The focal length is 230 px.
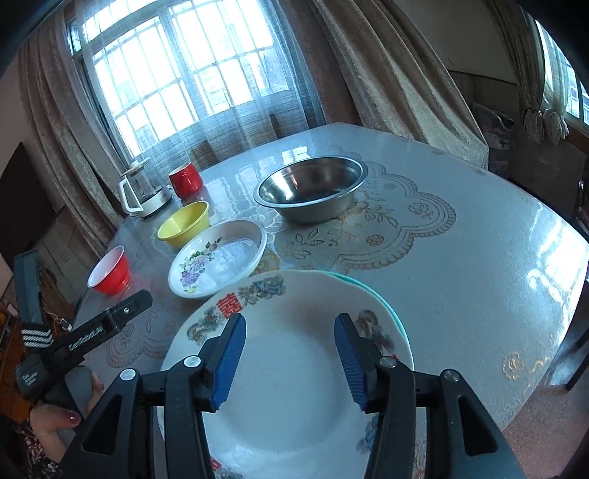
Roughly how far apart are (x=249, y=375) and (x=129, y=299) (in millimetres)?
123

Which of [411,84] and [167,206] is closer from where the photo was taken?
[167,206]

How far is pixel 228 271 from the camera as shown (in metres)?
0.28

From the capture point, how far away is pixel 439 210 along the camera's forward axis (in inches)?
10.13

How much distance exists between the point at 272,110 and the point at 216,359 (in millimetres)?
1145

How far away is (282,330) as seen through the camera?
0.18 m

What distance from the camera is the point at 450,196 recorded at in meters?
0.27

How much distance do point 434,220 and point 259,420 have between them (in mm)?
293

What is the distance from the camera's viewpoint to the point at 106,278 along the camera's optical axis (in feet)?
0.99

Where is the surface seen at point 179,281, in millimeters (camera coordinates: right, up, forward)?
(-149, -34, 280)

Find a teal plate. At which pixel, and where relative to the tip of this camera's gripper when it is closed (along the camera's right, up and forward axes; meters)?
(390, 313), offset (0.069, -0.003, 0.013)

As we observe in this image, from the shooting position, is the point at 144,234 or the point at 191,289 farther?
the point at 144,234

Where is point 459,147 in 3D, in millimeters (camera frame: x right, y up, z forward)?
(920, 591, 857)

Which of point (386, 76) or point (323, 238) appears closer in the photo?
point (323, 238)

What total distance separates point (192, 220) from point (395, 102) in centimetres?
92.6

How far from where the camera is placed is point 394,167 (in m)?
0.38

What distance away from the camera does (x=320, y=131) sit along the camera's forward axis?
72.9 cm

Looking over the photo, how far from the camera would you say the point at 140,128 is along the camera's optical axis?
98.0 cm
